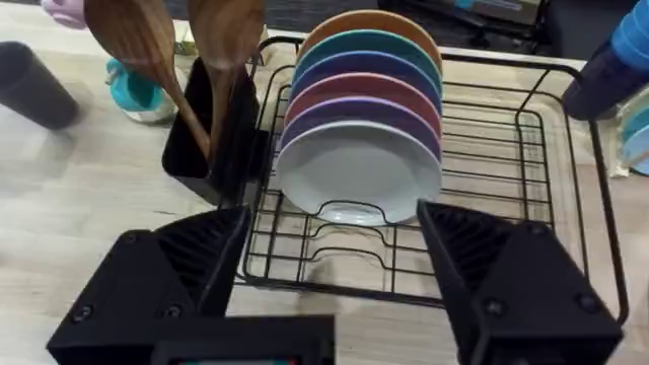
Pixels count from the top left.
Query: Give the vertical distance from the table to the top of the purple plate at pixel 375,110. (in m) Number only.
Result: 0.167
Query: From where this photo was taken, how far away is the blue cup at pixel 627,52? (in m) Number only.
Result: 0.411
